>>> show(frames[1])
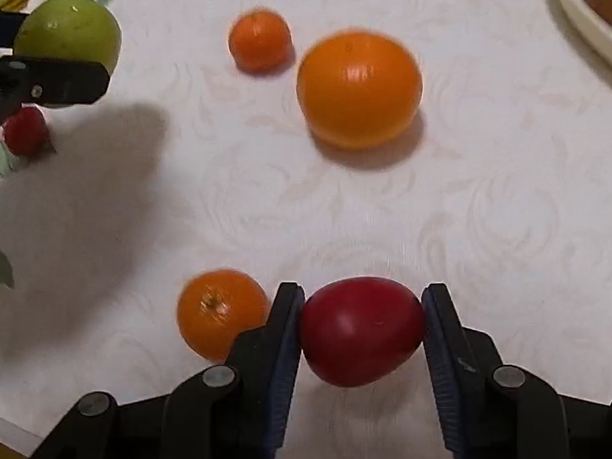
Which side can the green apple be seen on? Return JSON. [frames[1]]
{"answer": "left"}
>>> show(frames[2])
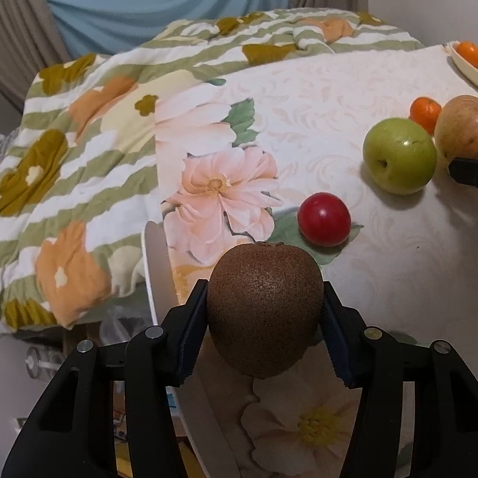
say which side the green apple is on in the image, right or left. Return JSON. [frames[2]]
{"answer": "right"}
